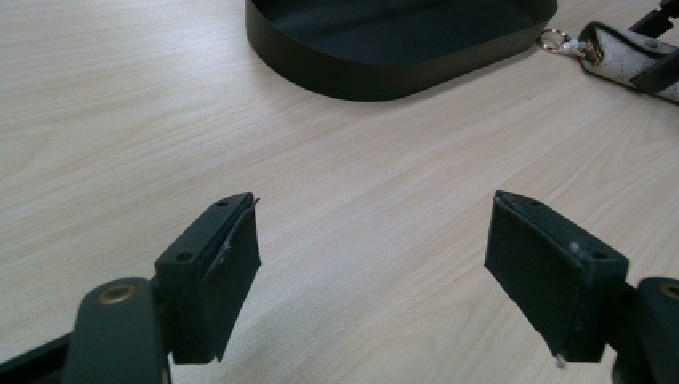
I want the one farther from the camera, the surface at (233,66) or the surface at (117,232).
I'd go with the surface at (233,66).
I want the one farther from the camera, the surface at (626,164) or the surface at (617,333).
I'd go with the surface at (626,164).
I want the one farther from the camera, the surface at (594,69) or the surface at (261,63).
I'd go with the surface at (594,69).
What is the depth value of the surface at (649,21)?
Approximately 12.6 inches.
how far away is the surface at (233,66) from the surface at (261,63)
Straight line: 0.7 inches.
